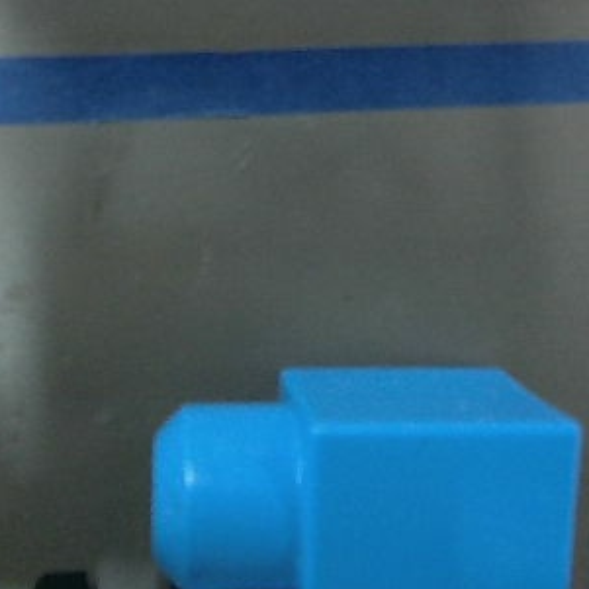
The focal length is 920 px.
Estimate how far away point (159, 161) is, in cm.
14.3
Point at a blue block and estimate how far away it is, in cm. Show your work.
Position in the image: (378, 519)
Edges: (155, 551), (570, 551)
Apparent size = 570 − 155 = 415 px
Real size ≈ 5.6 cm
Depth = focal length × real size / apparent size = 920 × 5.6 / 415 = 12.4 cm
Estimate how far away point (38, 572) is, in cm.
15.3
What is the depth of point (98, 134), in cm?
14.1
